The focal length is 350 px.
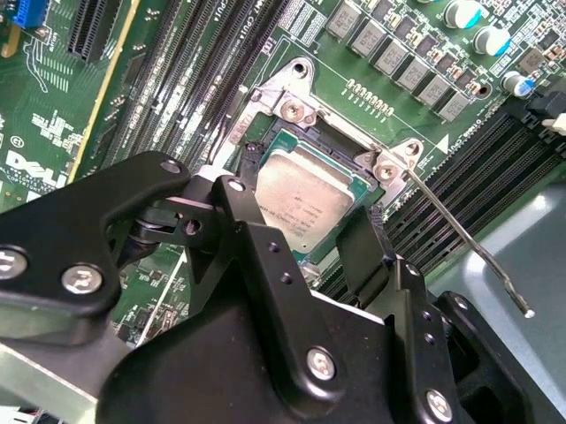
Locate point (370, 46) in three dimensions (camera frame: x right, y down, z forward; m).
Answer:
(0.030, -0.055, 0.116)

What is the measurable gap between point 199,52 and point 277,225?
75 millimetres

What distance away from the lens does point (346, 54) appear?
12.5 centimetres

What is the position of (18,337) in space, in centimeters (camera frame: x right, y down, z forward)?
(-4.3, 2.1, 5.6)

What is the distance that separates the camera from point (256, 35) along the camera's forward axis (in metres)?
0.121

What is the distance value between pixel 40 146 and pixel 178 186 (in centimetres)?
8.5

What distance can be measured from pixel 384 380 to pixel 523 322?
3.92 inches

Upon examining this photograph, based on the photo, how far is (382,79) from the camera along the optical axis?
129mm

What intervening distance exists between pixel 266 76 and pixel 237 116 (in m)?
0.019

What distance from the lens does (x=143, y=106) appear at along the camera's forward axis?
0.436 ft

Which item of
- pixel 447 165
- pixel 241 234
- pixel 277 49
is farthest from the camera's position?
pixel 447 165

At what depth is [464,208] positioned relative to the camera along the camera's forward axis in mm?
155

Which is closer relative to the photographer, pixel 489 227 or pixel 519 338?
pixel 519 338

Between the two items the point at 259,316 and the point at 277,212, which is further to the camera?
the point at 277,212

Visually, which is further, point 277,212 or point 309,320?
point 277,212

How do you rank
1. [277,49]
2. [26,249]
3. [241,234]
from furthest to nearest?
1. [277,49]
2. [241,234]
3. [26,249]

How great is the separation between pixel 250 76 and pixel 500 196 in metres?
0.118

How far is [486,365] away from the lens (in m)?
0.097

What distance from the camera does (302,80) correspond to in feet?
0.420

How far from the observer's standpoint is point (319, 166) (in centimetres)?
14.2

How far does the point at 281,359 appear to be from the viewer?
63 mm

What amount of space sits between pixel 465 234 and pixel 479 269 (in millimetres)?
72

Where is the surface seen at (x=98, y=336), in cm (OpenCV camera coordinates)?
(-3.3, 2.3, 6.2)
